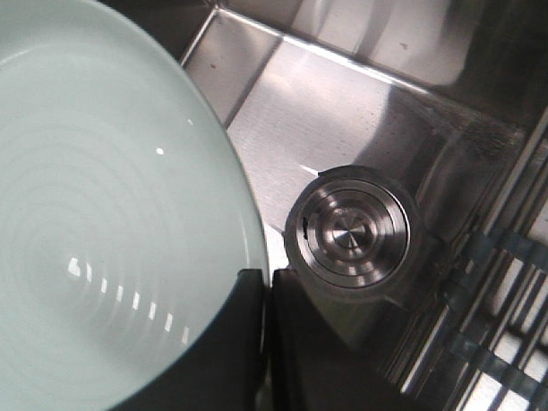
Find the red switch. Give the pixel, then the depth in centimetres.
I can't spot any red switch.

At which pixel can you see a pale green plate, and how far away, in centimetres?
89,214, 15.5 cm

